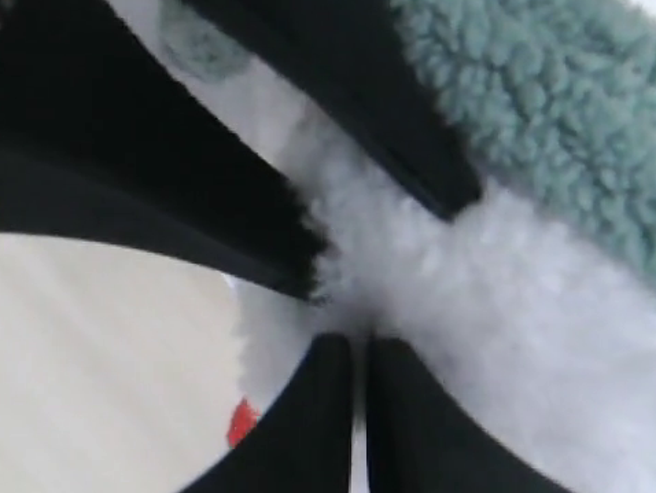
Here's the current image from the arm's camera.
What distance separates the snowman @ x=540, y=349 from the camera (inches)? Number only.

4.5

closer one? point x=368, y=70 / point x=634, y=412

point x=368, y=70

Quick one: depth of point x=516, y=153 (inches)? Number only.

4.1

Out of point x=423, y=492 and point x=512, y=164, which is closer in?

point x=423, y=492

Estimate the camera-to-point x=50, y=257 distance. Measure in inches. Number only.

10.1

